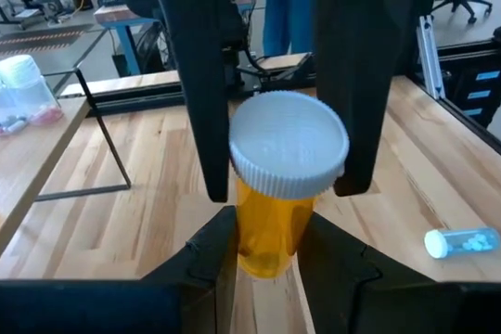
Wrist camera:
Given that the white cap at (x=289, y=134) won't move, must the blue bottle go left or right to reach it? Left
If the robot picked up the white cap at (x=289, y=134) and carried it over to the blue bottle, would it move up or down in the image? Down
Is the white cap at (x=289, y=134) narrow enough to fit in a gripper that opens to 4.9cm? Yes
